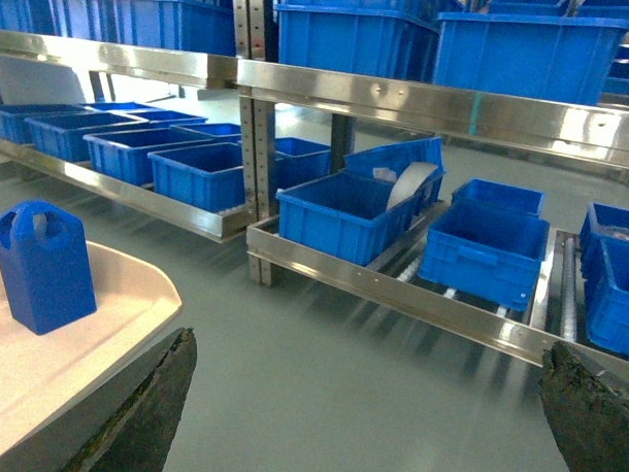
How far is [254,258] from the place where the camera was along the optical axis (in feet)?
5.72

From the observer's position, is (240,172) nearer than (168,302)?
No

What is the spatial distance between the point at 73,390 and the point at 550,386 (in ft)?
0.84

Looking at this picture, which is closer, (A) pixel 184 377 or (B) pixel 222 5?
(A) pixel 184 377

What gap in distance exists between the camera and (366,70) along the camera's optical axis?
1025 mm

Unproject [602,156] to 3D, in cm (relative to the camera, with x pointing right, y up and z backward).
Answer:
(57.0, 15.8, -80.5)

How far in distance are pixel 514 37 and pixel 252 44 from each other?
754mm

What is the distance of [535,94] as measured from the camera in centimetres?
84.9

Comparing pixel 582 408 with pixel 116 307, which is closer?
pixel 582 408

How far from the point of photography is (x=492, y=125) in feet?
2.89

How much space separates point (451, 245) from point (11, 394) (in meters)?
1.10

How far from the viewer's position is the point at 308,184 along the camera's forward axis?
148.2 cm

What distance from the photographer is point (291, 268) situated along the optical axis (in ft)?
4.59

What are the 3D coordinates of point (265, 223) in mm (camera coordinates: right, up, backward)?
(-175, 44, -1478)

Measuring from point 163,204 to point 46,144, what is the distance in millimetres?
972

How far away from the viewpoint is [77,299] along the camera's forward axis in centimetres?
31.3

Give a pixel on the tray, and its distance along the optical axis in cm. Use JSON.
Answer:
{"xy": [74, 335], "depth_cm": 30.0}

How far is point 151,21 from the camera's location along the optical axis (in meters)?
1.31

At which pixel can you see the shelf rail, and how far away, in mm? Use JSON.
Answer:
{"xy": [394, 294], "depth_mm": 1227}
